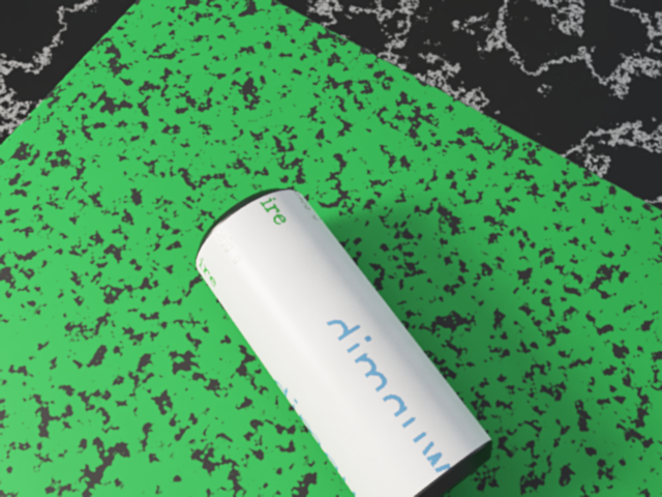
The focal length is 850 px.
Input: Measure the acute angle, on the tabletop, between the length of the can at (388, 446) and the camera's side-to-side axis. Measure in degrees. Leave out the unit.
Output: 55
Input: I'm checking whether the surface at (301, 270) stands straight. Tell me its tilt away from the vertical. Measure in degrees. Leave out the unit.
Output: 86
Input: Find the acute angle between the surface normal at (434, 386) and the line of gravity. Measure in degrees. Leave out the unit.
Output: 42
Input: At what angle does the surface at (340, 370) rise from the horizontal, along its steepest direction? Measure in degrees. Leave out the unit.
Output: 19
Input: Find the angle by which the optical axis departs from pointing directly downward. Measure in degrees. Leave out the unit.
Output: 24
